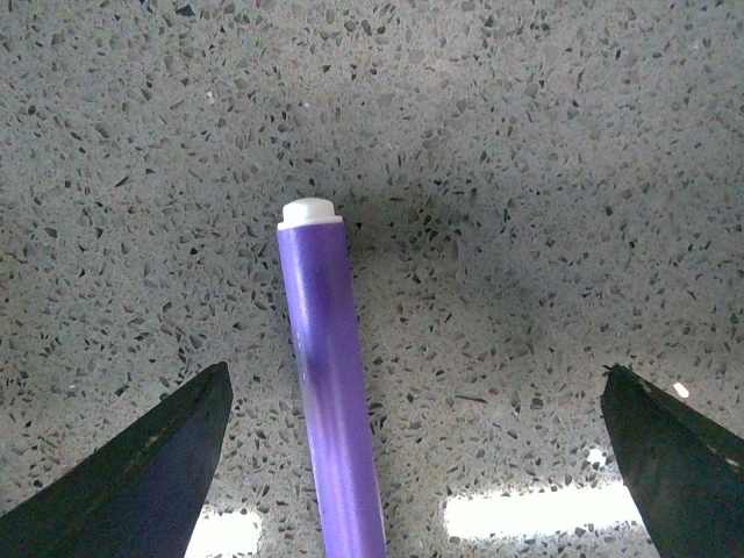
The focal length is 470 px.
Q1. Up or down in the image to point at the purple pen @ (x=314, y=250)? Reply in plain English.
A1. Up, in the camera frame.

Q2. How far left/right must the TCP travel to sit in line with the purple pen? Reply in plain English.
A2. Just about 2.1 cm to the left.

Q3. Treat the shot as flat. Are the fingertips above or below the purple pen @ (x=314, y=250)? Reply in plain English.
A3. The fingertips appear below the purple pen @ (x=314, y=250) in the shot.

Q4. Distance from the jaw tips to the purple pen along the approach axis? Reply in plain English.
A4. Around 1.4 cm forward.

